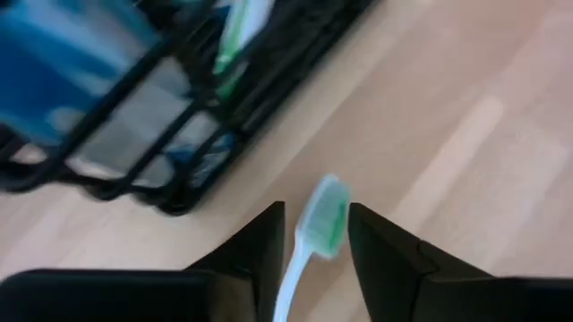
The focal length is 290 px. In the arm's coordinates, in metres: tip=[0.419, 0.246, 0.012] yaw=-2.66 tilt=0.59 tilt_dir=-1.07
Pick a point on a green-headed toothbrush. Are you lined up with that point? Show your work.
Green-headed toothbrush: at (319, 227)
Where the gripper would land: (315, 214)
Gap right in the image ~ 0.001 m
Gap up in the image ~ -0.004 m
Image right, in the arm's axes = (cos(yaw), sin(yaw)) = (cos(-2.66), sin(-2.66)) = (-0.886, -0.463)
Image up, in the arm's axes = (-sin(yaw), cos(yaw)) = (0.463, -0.886)
Move = gap right * image right + gap up * image up = 0.001 * (-0.886, -0.463) + (-0.004) * (0.463, -0.886) = (-0.003, 0.003) m
Goal = tip + move = (0.419, 0.246) + (-0.003, 0.003) = (0.416, 0.249) m
Length of the move = sqrt((-0.003)**2 + 0.003**2) = 0.004 m
Lined up (within 0.02 m)? 0.004 < 0.02, so yes
